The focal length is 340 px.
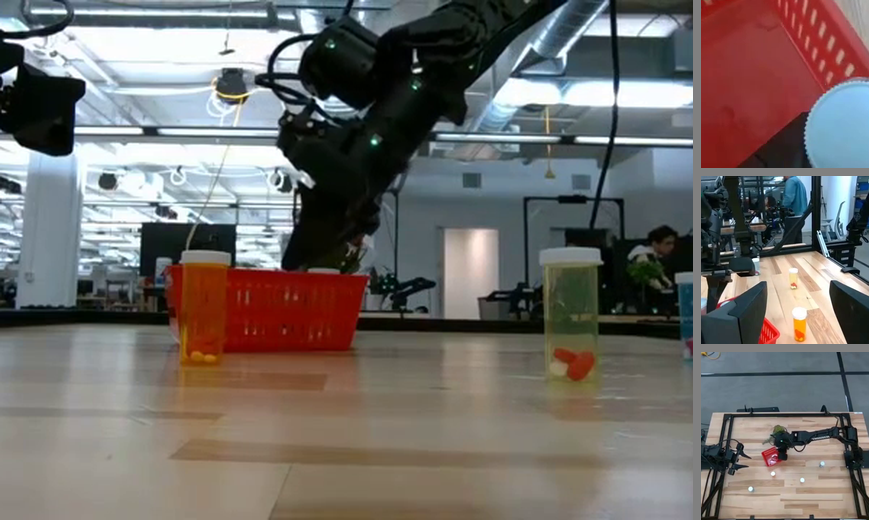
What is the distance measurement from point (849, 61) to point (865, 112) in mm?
52

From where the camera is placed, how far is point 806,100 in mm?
177

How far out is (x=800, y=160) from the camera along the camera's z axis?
0.075 m

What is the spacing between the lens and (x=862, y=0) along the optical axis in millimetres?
189

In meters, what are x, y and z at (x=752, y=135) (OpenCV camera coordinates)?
(-0.016, 0.025, 0.176)

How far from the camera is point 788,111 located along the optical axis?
177mm

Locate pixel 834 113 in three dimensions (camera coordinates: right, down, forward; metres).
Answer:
(0.013, 0.007, 0.084)

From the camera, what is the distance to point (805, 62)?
181 mm

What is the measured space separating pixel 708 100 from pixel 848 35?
0.293 ft

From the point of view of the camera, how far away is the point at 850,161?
0.270 ft

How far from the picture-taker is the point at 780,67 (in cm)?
18.3

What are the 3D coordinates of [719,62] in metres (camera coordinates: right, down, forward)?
(-0.035, -0.012, 0.187)

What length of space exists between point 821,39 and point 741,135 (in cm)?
6.5

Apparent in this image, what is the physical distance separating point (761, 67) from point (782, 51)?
0.014 meters

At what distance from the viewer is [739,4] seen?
192 mm

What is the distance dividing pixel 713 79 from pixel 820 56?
0.198ft

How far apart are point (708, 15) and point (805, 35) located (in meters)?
0.060

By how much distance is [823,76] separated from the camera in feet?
0.559
